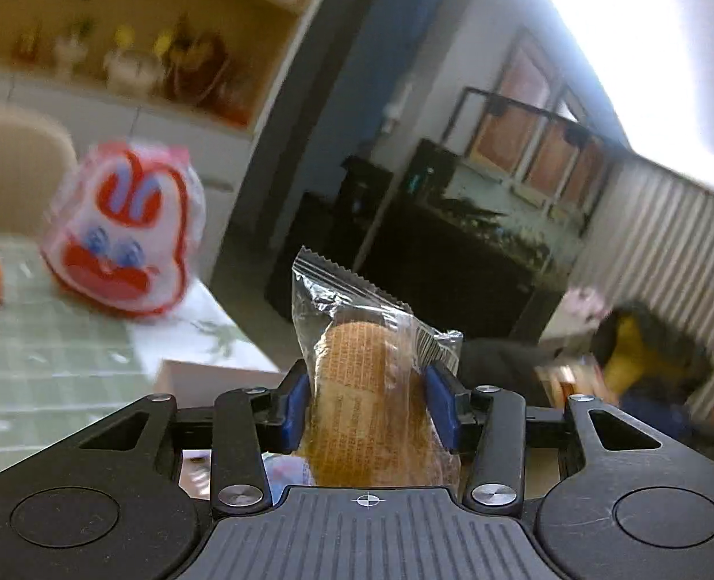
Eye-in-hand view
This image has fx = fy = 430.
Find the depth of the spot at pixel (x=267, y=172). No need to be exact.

roughly 3.1 m

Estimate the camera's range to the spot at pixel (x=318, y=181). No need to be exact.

roughly 2.9 m

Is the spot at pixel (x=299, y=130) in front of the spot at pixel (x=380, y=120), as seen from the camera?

no

